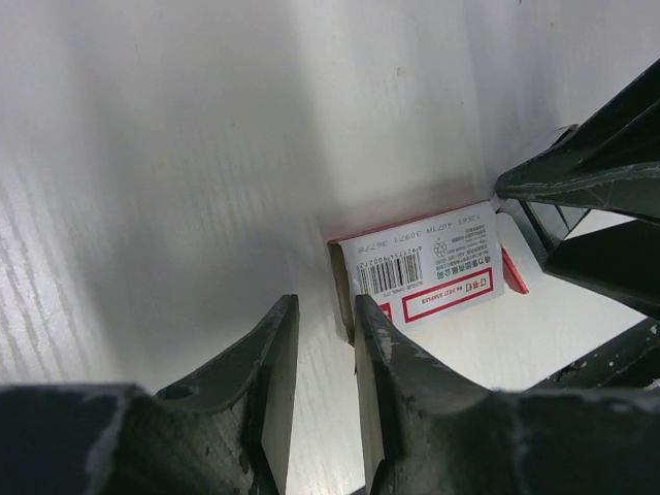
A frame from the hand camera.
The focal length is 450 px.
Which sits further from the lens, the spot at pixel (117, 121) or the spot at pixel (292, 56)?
It's the spot at pixel (292, 56).
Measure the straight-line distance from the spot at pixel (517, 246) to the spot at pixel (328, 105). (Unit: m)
The distance is about 0.107m.
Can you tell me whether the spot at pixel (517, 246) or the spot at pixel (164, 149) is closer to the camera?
Going with the spot at pixel (164, 149).
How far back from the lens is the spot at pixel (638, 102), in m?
That's 0.150m.
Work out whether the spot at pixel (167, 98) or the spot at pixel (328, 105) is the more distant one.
Looks like the spot at pixel (328, 105).
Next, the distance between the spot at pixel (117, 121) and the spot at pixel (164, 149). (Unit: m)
Straight line: 0.014m.
